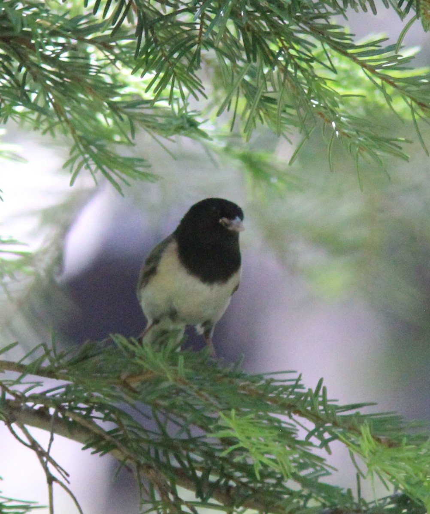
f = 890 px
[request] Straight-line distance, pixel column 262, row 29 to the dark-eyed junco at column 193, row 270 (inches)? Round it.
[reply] The estimated distance from the dark-eyed junco at column 193, row 270 to pixel column 262, row 29 is 10 in.
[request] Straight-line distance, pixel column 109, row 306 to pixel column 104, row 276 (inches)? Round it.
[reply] The estimated distance from pixel column 104, row 276 to pixel column 109, row 306 is 1 in.
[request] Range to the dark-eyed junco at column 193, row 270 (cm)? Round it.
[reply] The dark-eyed junco at column 193, row 270 is at a depth of 56 cm.
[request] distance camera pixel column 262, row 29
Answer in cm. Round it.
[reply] From the viewpoint of this photo, pixel column 262, row 29 is 33 cm away.
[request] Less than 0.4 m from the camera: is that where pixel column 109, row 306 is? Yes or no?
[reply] No
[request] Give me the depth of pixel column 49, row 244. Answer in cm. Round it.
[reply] From the lens, pixel column 49, row 244 is about 55 cm away.
